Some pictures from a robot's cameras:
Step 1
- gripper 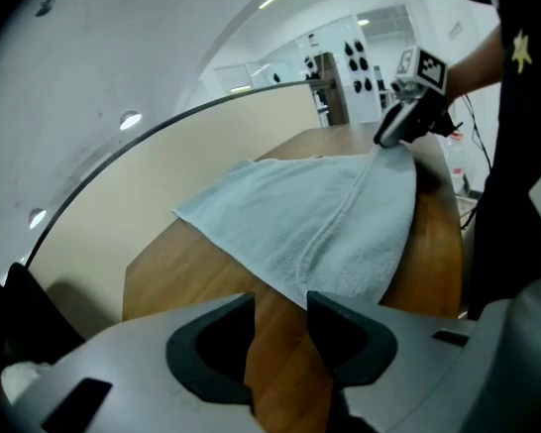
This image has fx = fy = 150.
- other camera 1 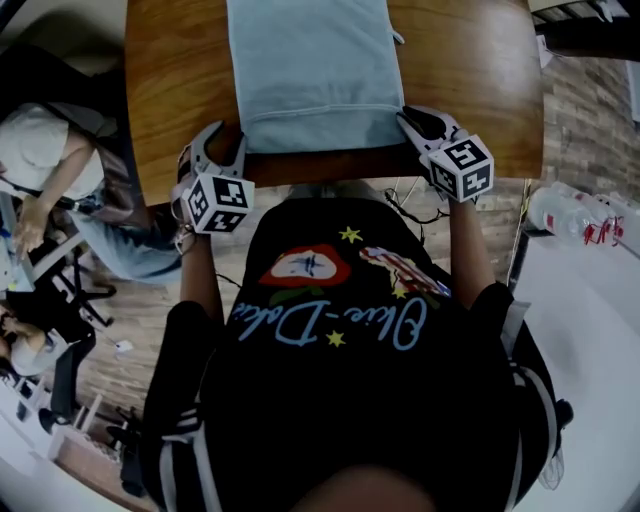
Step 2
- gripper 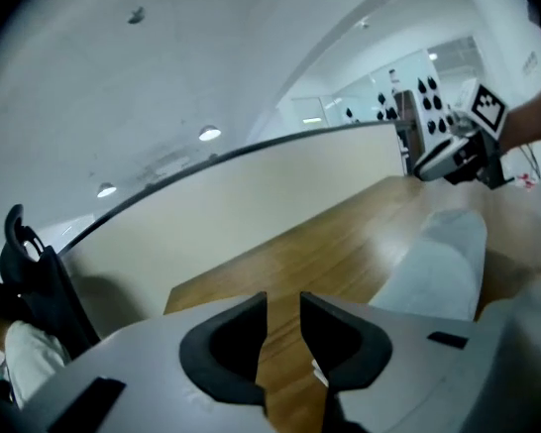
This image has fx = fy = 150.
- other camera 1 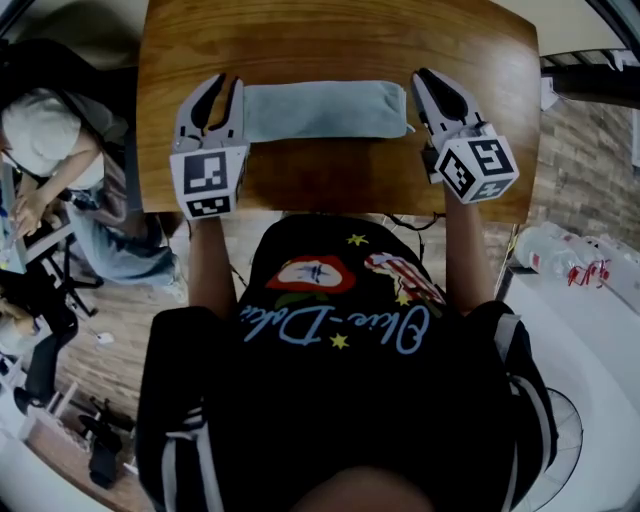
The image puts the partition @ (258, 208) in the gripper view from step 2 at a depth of 16.6 inches.
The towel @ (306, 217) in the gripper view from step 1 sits 8.2 inches from the camera.
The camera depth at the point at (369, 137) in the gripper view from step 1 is 14.7 inches.
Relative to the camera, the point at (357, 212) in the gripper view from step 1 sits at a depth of 6.8 inches.
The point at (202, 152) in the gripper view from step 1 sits 17.8 inches from the camera.
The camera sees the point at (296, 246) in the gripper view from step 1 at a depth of 7.0 inches.
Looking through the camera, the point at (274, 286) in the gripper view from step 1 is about 5.9 inches away.
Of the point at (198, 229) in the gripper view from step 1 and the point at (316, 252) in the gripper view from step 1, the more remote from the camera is the point at (198, 229) in the gripper view from step 1.
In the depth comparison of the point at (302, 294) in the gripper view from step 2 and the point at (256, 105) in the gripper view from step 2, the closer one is the point at (302, 294) in the gripper view from step 2.
